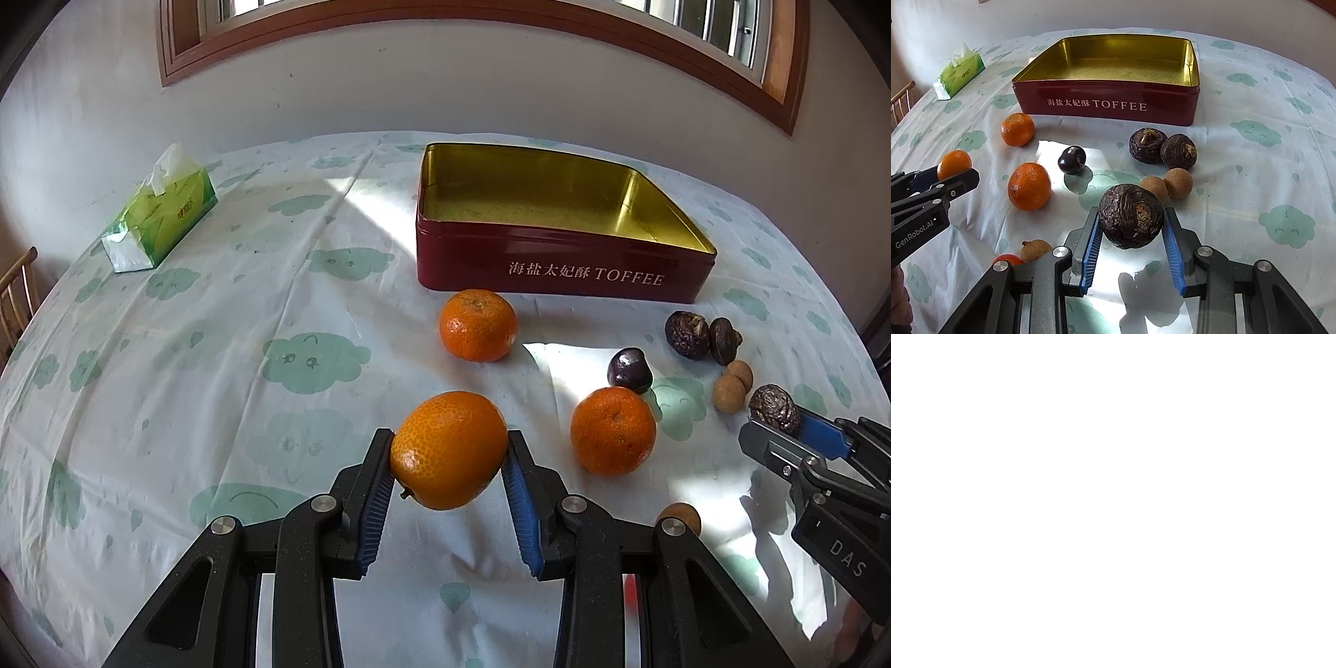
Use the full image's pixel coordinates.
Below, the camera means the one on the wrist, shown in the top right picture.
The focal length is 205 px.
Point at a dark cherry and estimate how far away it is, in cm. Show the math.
Position in the image: (1071, 159)
Edge pixels: (1065, 172), (1081, 147)
Size in the image = sqrt((1081 - 1065)^2 + (172 - 147)^2) = 30 px
Actual size ≈ 2.7 cm
Depth = focal length * actual size / size in the image = 205 * 2.7 / 30 = 18.4 cm
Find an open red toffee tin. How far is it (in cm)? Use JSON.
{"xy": [1106, 101], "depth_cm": 21.4}
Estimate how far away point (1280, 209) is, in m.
0.154
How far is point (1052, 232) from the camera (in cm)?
15.2
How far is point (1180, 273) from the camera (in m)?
0.069
